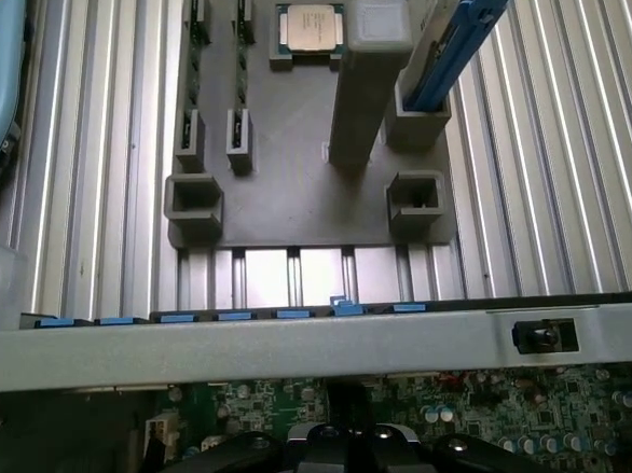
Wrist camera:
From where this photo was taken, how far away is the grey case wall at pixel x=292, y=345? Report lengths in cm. 12.3
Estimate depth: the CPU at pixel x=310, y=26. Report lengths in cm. 33.2
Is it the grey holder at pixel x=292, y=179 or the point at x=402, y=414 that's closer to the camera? point at x=402, y=414
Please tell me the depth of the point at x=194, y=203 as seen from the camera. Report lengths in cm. 29.4
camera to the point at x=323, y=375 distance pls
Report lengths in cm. 12.2
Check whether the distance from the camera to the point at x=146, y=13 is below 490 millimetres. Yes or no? yes
